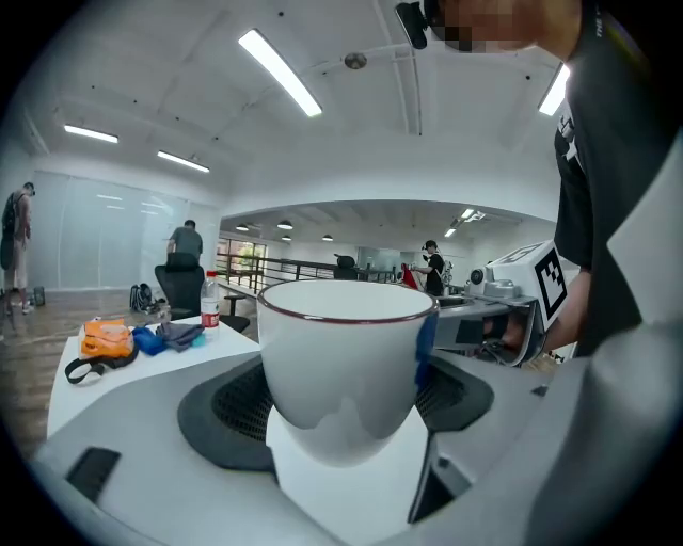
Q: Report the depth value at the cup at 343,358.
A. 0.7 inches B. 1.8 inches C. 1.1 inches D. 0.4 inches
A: B. 1.8 inches
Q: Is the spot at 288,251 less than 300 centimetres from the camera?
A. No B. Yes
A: A. No
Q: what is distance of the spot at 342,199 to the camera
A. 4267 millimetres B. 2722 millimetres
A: B. 2722 millimetres
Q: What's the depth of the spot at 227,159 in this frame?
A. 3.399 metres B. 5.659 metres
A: A. 3.399 metres
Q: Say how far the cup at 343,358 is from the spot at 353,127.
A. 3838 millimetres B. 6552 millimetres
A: A. 3838 millimetres
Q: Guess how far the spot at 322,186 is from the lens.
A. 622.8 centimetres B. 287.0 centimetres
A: B. 287.0 centimetres
